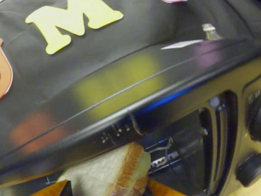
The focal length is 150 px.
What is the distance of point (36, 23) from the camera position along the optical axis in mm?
485

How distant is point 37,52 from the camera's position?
1.640 ft

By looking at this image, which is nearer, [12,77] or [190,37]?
[12,77]

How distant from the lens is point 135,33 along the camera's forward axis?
0.54 m

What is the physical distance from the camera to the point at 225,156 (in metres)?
0.09

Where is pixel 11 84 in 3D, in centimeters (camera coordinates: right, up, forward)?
(-49.8, 10.0, 49.2)

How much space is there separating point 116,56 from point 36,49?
0.33 m

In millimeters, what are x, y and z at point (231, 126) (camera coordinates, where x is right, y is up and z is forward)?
(62, -15, 74)

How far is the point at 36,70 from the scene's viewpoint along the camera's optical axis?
508 millimetres

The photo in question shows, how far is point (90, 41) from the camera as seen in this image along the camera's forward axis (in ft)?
1.73

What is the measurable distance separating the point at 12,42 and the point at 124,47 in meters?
0.50

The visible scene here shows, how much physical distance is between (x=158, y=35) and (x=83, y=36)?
29.4 cm

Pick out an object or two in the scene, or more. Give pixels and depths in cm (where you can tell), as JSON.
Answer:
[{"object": "sandwich", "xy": [108, 189]}, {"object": "smaller knob", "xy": [252, 169]}, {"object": "toaster oven", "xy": [128, 108], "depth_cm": 5.4}]

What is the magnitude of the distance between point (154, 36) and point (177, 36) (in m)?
0.11

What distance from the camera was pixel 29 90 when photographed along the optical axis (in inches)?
20.20

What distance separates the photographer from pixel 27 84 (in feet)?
1.67
